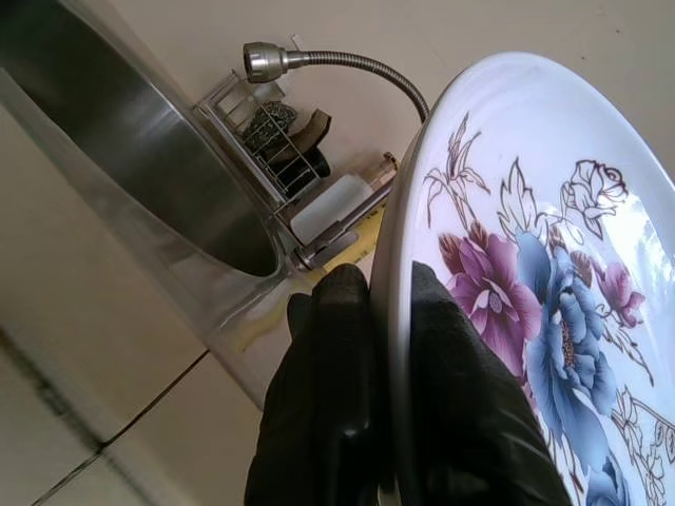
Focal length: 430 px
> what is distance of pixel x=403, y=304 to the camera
2.8 inches
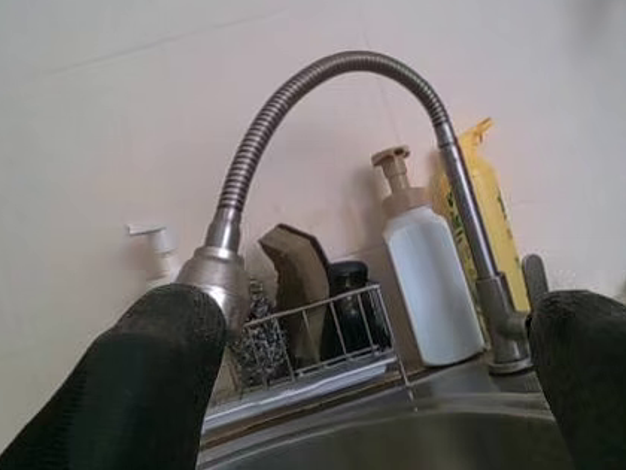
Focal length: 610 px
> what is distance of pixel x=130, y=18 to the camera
23.5 inches
